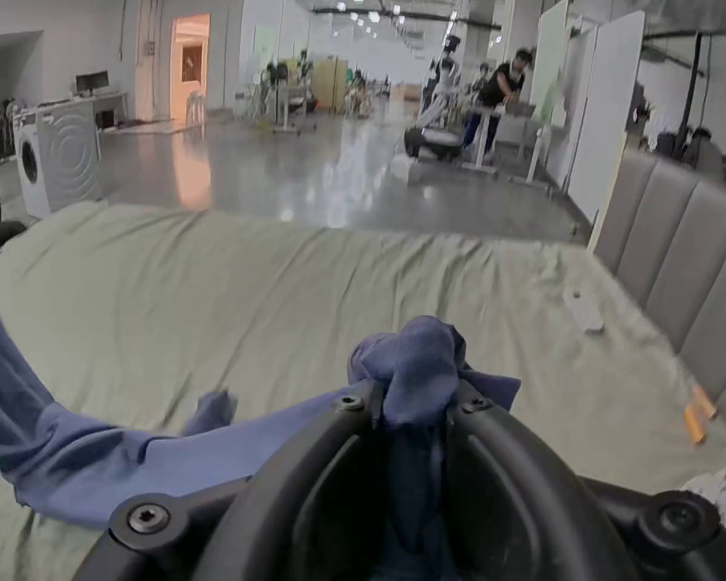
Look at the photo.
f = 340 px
1. Figure out whether the spot at pixel x=709, y=228 or the spot at pixel x=241, y=171 is nearer the camera.
spot at pixel x=709, y=228
2. Given the spot at pixel x=179, y=151 and the spot at pixel x=323, y=221, return the one farther from the camera.
spot at pixel x=179, y=151
3. How far is the spot at pixel x=337, y=194 to the spot at pixel x=709, y=228 in feet? Leave out the unit.
8.4
4. I want to know how far the spot at pixel x=545, y=217 is from the camera. Give it in feet. Leave out the unit.
8.2
5. How far from the camera would you say the spot at pixel x=251, y=245 is in feet? Leave out the unit.
2.8
6. How far is the spot at pixel x=337, y=194 from where the picture was taken in feet? Leave out the unit.
8.9
7. How far is the spot at pixel x=545, y=217 to the spot at pixel x=323, y=221 in feet? Leave out the unit.
5.9
